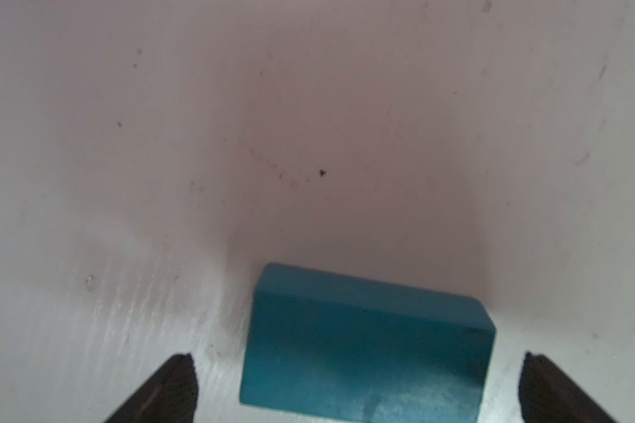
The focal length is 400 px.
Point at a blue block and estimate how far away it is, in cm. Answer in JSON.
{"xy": [358, 351], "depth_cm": 9.6}
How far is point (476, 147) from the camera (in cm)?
10.2
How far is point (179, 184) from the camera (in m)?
0.10
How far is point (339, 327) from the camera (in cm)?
9.5
